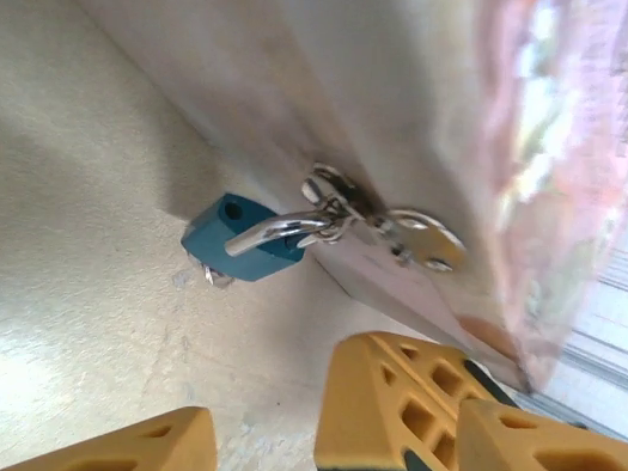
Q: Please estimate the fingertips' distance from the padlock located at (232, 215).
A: 5 cm
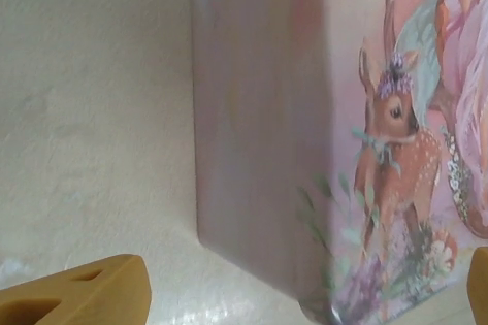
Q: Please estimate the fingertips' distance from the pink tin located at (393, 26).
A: 8 cm
